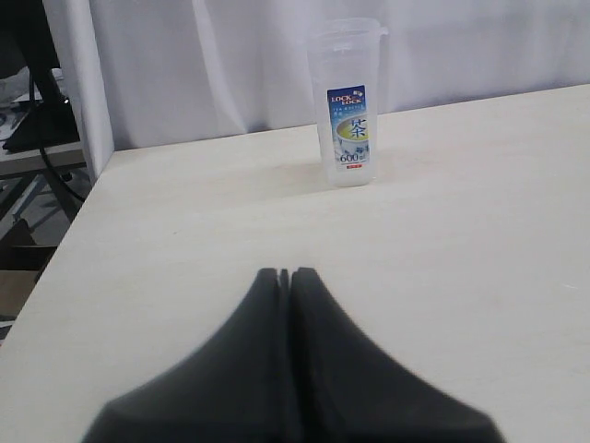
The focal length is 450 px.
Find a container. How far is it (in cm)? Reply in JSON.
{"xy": [350, 111], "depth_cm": 47.1}
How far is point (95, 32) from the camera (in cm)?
58.5
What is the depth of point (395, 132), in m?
0.627
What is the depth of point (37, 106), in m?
0.795
